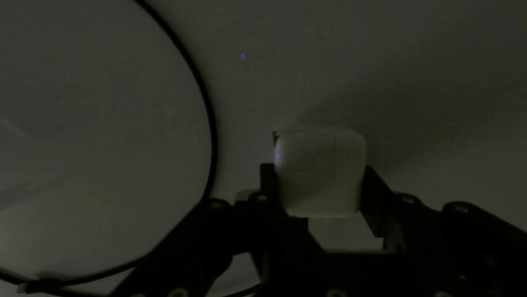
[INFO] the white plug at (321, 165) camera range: 6 inches
